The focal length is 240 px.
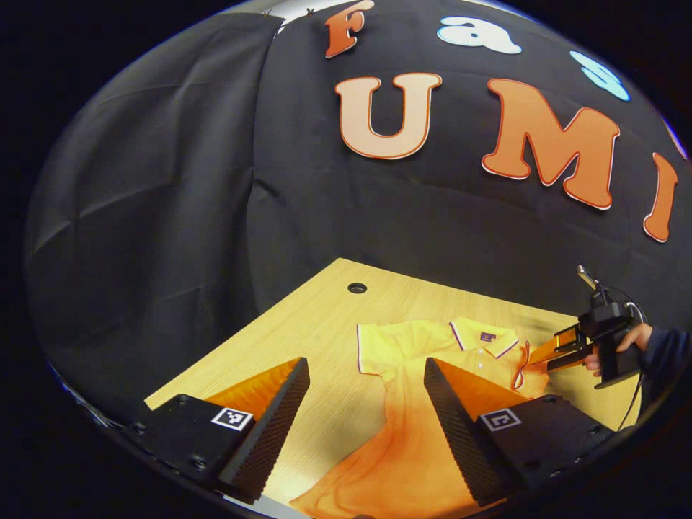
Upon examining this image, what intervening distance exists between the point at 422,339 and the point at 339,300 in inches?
9.87

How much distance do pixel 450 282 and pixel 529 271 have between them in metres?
0.249

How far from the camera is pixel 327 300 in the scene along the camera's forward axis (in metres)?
0.610

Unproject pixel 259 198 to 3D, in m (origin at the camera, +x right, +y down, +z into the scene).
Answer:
(-0.309, -0.242, 0.747)

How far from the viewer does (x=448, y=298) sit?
0.624 metres

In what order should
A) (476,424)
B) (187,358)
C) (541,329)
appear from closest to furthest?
(476,424)
(541,329)
(187,358)

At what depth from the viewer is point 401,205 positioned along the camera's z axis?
2.011ft

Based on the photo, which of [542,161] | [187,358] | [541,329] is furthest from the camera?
[187,358]

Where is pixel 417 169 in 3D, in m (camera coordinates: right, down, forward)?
(0.179, -0.263, 0.530)

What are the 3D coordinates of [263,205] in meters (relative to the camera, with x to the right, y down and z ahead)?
(-0.292, -0.212, 0.753)

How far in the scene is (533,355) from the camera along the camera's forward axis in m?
0.324

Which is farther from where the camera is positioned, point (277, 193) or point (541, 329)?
point (277, 193)

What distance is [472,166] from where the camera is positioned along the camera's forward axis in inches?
17.56

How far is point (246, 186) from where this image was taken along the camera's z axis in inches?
28.35

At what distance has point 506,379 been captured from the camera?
12.57 inches

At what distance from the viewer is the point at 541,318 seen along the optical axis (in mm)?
487

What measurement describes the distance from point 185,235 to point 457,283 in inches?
33.69

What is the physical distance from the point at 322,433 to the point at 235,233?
2.370 ft

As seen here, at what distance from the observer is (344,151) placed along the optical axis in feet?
2.022

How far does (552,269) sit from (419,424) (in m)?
0.567

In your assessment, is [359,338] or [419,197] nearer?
[359,338]

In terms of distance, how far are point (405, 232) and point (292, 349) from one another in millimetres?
465

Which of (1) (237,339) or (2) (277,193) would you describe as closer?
(1) (237,339)
